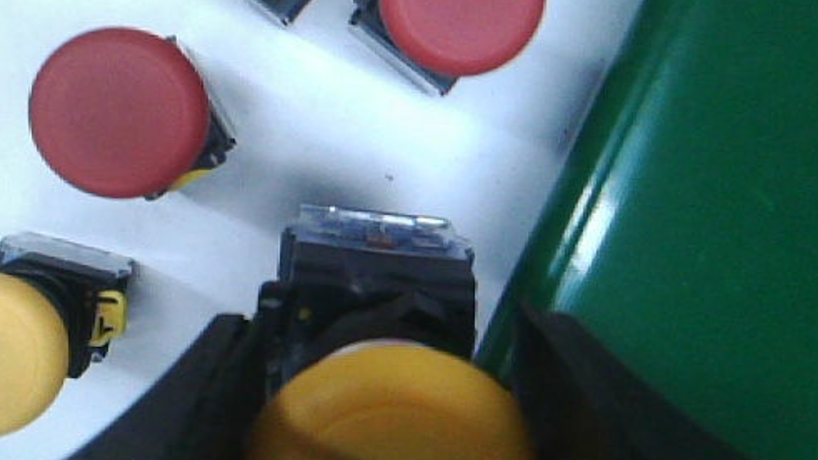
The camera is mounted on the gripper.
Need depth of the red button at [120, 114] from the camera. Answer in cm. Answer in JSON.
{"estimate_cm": 18.2}

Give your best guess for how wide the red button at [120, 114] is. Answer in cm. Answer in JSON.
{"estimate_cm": 3.8}

